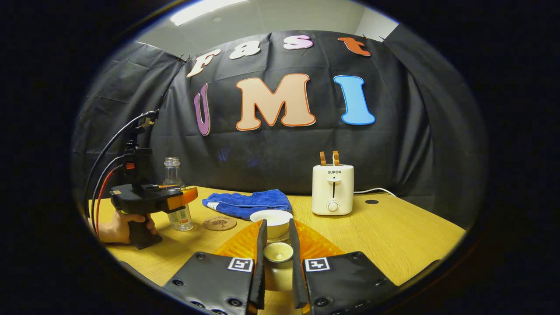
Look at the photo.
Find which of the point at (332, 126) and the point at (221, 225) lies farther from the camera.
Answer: The point at (332, 126)
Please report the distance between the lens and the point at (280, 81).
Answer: Around 608 mm
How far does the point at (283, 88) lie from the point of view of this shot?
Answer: Around 604 mm
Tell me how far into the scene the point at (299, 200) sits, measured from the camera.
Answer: Around 575 mm
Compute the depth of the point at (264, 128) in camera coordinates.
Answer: Around 641 mm
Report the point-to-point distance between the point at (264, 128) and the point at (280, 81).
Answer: Around 302 mm
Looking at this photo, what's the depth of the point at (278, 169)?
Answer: Around 653 mm
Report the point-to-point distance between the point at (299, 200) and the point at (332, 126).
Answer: Around 399 mm
